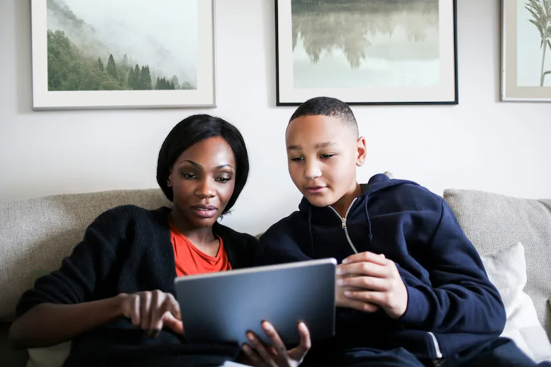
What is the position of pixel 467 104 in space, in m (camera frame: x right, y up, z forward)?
(0.78, 0.32, 2.02)

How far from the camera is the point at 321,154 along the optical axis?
133cm

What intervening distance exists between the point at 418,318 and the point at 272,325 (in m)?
0.33

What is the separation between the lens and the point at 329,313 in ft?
3.31

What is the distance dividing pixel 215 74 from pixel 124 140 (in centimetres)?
42

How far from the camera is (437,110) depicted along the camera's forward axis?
6.58ft

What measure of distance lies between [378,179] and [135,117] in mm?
978

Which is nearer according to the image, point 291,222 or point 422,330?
point 422,330

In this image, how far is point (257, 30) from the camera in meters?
1.94

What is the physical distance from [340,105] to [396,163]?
2.19 ft

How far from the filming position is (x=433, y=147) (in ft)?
6.59

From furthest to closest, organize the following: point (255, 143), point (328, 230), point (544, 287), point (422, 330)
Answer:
point (255, 143), point (544, 287), point (328, 230), point (422, 330)

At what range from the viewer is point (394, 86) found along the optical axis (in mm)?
1977

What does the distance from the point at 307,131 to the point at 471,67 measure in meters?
1.04

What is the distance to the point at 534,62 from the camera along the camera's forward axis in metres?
2.04

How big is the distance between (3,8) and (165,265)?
126cm

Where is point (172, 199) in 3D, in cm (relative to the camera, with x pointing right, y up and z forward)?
(-33, -5, 156)

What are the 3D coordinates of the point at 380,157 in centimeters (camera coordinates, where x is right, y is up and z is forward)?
(42, 10, 198)

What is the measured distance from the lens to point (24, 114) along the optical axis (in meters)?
1.84

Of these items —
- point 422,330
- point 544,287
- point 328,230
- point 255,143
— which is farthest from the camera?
point 255,143

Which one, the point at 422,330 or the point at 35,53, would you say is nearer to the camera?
the point at 422,330

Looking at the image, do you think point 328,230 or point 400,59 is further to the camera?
point 400,59

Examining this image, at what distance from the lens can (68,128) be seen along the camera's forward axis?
185cm
